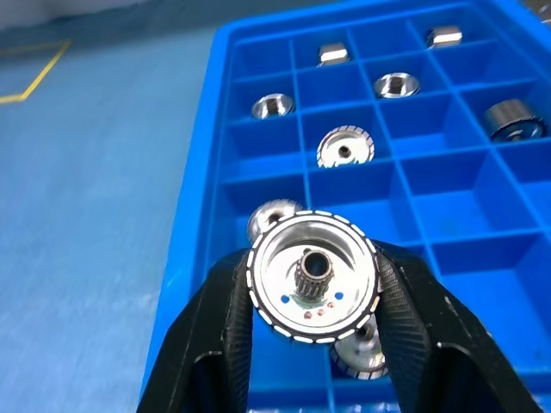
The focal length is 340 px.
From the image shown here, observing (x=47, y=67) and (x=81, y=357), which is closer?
(x=81, y=357)

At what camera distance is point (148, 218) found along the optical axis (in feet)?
0.810

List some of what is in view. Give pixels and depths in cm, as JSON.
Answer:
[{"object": "metal roller", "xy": [313, 276], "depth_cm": 8.5}]

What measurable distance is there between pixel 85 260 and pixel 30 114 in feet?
0.817

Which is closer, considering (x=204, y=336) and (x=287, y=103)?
(x=204, y=336)

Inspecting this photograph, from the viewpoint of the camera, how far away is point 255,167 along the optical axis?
24.7 centimetres

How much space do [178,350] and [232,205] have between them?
145 mm

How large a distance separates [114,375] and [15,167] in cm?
24.9

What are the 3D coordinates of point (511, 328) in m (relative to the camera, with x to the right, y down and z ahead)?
(0.108, 0.054, 0.154)

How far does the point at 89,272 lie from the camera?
0.746ft

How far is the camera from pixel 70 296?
218 mm

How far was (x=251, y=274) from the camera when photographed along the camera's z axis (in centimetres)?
9.2

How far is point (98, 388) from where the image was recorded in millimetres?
179

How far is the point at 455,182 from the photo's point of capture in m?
0.198

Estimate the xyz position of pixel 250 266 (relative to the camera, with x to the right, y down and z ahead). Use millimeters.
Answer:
(-7, 15, 94)

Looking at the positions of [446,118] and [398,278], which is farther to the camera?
[446,118]

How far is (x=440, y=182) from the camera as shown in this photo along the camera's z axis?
199 mm

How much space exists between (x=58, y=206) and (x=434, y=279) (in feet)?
0.953
